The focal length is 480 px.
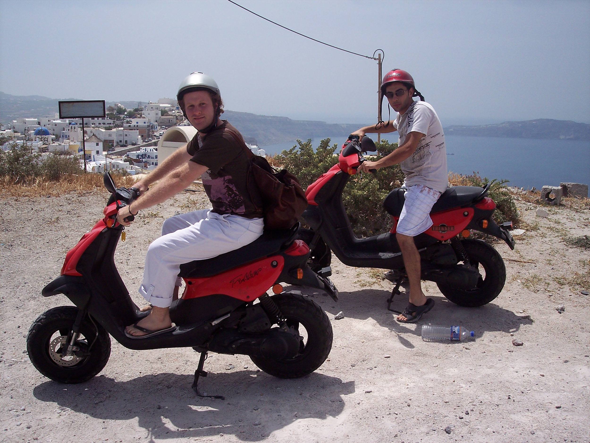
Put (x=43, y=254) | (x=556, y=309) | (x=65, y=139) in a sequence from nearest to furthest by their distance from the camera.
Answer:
(x=556, y=309)
(x=43, y=254)
(x=65, y=139)

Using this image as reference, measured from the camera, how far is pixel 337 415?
2.71 meters

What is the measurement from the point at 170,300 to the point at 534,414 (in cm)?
218

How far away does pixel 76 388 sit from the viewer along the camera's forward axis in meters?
3.08

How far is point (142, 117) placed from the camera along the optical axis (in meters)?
72.8

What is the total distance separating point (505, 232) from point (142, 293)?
3.24 m

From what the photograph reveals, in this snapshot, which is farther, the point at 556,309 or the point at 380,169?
the point at 380,169

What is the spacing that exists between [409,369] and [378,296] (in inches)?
59.7

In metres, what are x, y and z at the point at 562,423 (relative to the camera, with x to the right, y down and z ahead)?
(1.42, 1.07, 2.57)

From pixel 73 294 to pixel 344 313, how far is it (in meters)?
2.32

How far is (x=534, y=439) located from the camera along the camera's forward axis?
96.1 inches

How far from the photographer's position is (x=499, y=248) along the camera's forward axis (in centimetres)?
593

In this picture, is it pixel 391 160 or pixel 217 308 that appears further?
pixel 391 160

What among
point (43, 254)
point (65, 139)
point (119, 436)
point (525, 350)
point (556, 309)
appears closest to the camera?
point (119, 436)

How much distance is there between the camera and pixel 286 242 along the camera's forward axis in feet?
9.91

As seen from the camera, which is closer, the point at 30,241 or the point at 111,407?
the point at 111,407

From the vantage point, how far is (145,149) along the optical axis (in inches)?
1233

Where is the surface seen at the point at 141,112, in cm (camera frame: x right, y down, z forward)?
(-2470, -1751, 7769)

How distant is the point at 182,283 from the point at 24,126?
3115 inches

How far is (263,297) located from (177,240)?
25.4 inches

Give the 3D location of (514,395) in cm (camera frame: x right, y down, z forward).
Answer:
(131, 103, 288)

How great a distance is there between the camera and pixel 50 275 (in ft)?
16.4

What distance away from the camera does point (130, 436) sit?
8.46 ft
